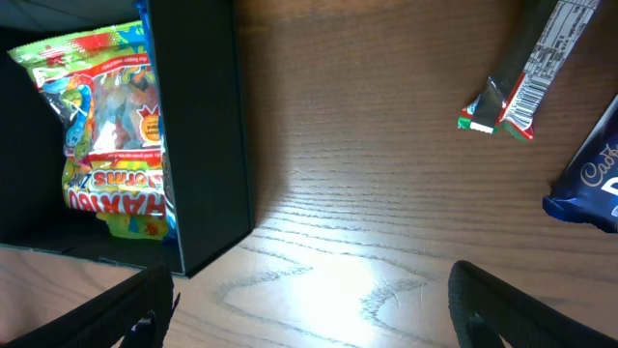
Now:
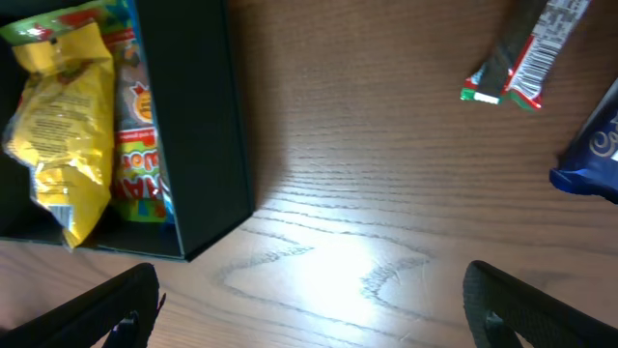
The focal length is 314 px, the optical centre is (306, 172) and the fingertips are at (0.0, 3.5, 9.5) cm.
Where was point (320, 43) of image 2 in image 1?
[323, 70]
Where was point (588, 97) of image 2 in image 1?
[578, 129]
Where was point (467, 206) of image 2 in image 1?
[464, 230]
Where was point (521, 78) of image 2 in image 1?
[514, 111]
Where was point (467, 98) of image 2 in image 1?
[464, 126]
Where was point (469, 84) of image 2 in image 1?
[465, 114]
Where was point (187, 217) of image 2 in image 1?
[190, 236]
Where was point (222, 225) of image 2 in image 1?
[223, 242]
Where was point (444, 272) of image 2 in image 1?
[442, 294]
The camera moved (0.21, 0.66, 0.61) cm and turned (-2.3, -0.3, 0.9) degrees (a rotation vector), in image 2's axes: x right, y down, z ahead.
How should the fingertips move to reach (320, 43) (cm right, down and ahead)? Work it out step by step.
Match in image 1: (323, 70)
Lens distortion: small
Without the rotation = (323, 70) rotated by (2.3, 0.3, -0.9) degrees = (323, 56)
Parallax in y = 56 - 43 = 13 px
Pixels from centre = 56 - 172 = -116 px
Depth = (focal length * move down - pixels from centre * move ahead) / parallax = (314 * 0.66 - (-116) * 0.61) / 13 = (207.24 - (-70.76)) / 13 = 278 / 13 = 21.4 cm
Right of the camera = (x - centre x) * depth / focal length = (320 - 306) * 21.4 / 314 = 1.0 cm
Down from the camera = (y - centre y) * depth / focal length = (43 - 172) * 21.4 / 314 = -8.8 cm
From the fingertips = (right, down, depth) - fingertips = (1.0, -8.8, 21.4) - (0.0, 3.5, 9.5) = (1.0, -12.3, 11.9) cm
Between the fingers? no
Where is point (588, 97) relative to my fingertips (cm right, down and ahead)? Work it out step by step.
Match in image 1: (578, 129)
Lens distortion: small, but the point shifts too little to triangulate reliably
Depth by eye: about 16.4 cm
Right of the camera: about 14.9 cm
Down from the camera: about -4.0 cm
From the fingertips = (right, down, depth) - fingertips = (14.9, -4.0, 16.4) - (0.0, 3.5, 9.5) = (14.9, -7.5, 6.9) cm
Between the fingers? no
